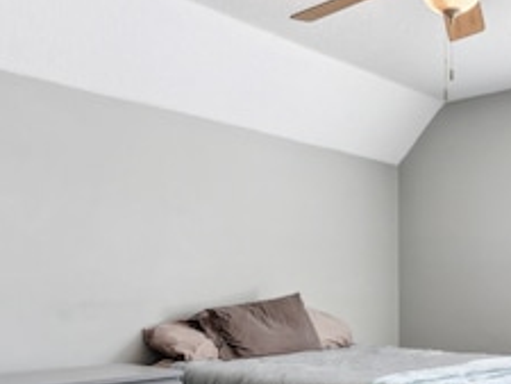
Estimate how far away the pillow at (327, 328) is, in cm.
404.7
